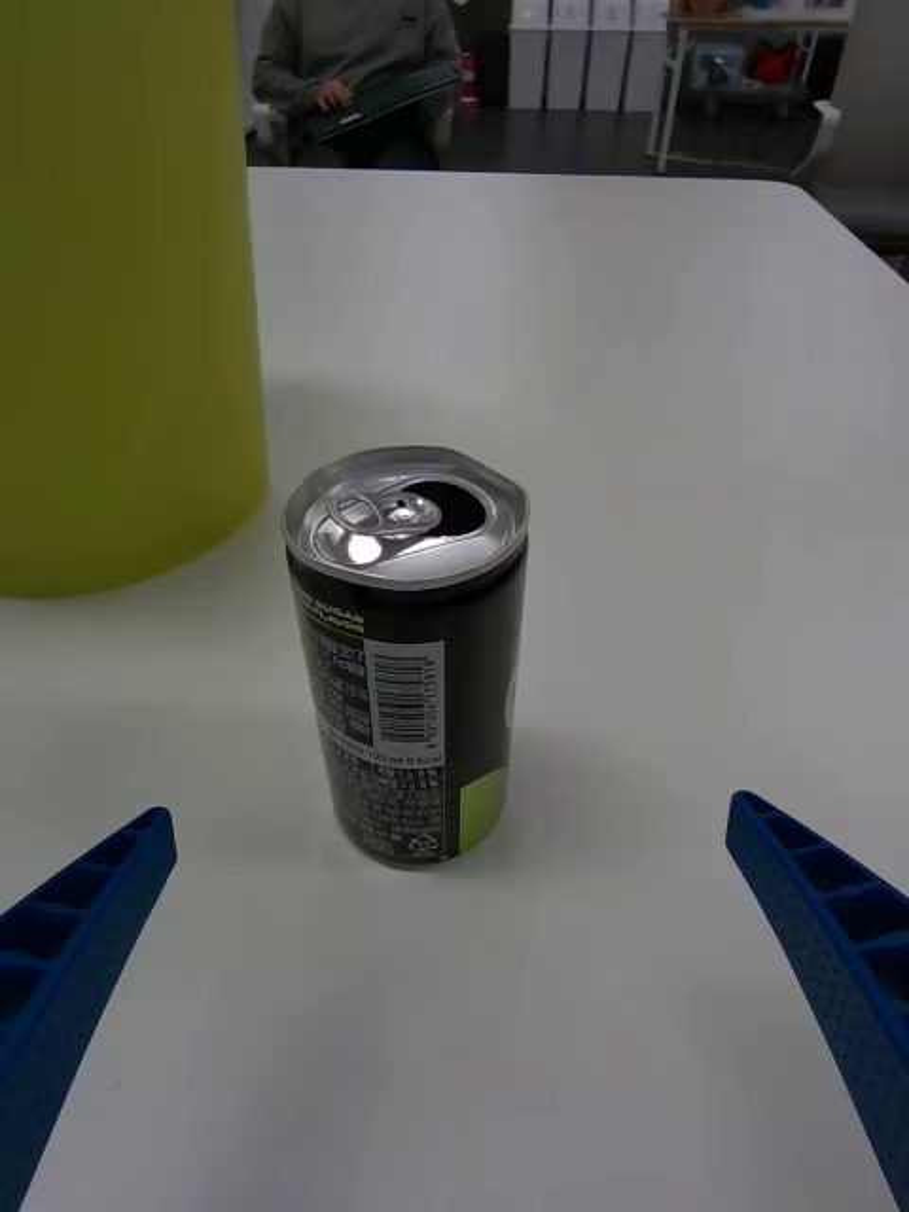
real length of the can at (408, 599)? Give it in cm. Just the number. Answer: 10.9
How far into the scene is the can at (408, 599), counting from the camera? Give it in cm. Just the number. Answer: 14.1
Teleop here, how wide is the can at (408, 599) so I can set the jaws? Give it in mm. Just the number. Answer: 47
